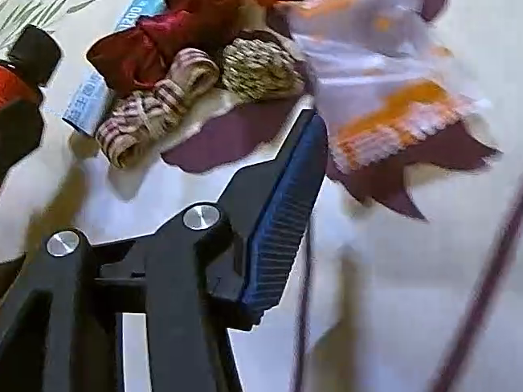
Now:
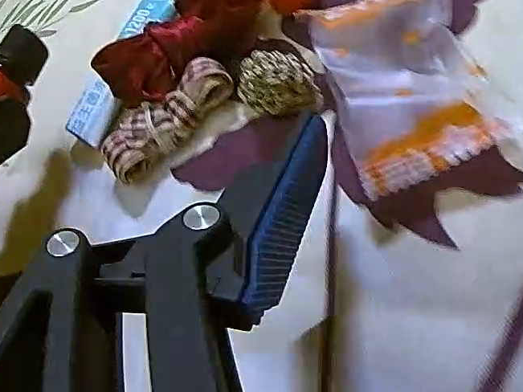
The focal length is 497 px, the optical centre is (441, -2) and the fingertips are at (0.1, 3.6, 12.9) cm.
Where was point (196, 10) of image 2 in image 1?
[184, 5]
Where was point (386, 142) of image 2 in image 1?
[356, 119]
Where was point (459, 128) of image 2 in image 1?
[425, 105]
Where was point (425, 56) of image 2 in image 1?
[396, 41]
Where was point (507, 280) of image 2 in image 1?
[473, 251]
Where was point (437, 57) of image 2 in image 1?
[407, 41]
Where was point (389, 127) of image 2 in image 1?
[360, 105]
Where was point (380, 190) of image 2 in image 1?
[351, 164]
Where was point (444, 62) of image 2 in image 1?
[414, 46]
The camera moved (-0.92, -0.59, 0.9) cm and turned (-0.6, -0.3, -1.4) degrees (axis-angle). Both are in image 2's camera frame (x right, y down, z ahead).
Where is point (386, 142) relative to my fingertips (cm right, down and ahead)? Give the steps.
In image 1: (356, 119)
Lens distortion: small
Without the rotation = (356, 119) rotated by (0.6, 0.3, 1.4) degrees = (356, 111)
Shift in y = 111 - 142 = -31 px
Pixels from centre = 111 - (-2) = 113 px
Depth = (focal length * move down - pixels from centre * move ahead) / shift = (497 * (-0.59) - 113 * 0.9) / (-31) = (-293.23 - 101.7) / (-31) = -394.93 / (-31) = 12.7 cm
Right of the camera ≈ -1.5 cm
Down from the camera ≈ 3.8 cm
From the fingertips = (right, down, depth) - fingertips = (-1.5, 3.8, 12.7) - (0.1, 3.6, 12.9) = (-1.6, 0.2, -0.2) cm
Would closing now pinch that exact spot? yes
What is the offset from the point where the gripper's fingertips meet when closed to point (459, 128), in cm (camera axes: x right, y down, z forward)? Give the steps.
In image 1: (425, 105)
Lens distortion: small
Without the rotation = (425, 105) rotated by (0.6, 0.3, 1.4) degrees = (425, 99)
Shift in x = 425 - 459 = -34 px
Pixels from centre = 425 - 441 = -16 px
Depth = (focal length * move right - pixels from centre * move ahead) / shift = (497 * (-0.92) - (-16) * 0.9) / (-34) = (-457.24 - (-14.4)) / (-34) = -442.84 / (-34) = 13.0 cm
Right of the camera = (x - centre x) * depth / focal length = (459 - 441) * 13.0 / 497 = 0.5 cm
Down from the camera = (y - centre y) * depth / focal length = (128 - (-2)) * 13.0 / 497 = 3.4 cm
From the fingertips = (right, down, depth) - fingertips = (0.5, 3.4, 13.0) - (0.1, 3.6, 12.9) = (0.4, -0.2, 0.1) cm
Would closing now pinch that exact spot? yes
